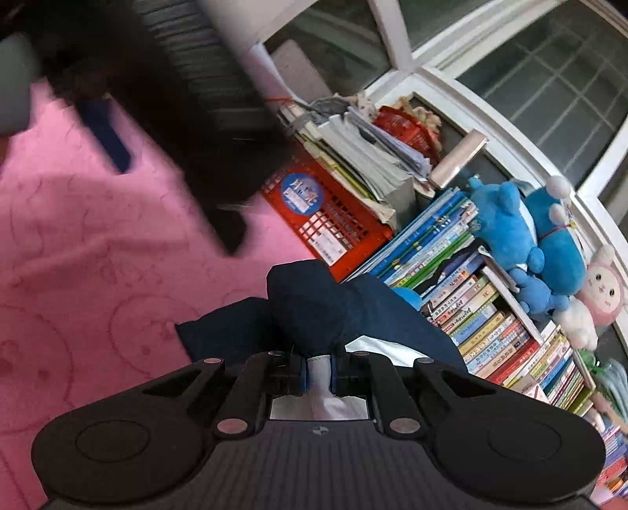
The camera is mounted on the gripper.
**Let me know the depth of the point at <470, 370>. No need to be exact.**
Approximately 50cm.

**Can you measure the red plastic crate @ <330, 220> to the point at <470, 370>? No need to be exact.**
It comes to 40cm.

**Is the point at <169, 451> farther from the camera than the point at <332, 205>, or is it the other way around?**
The point at <332, 205>, I'd say.

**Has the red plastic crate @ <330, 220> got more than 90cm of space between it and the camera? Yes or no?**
No

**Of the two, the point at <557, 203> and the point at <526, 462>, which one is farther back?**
Farther: the point at <557, 203>

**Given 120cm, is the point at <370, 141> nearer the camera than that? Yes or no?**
Yes

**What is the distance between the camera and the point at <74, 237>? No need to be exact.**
Around 13cm.

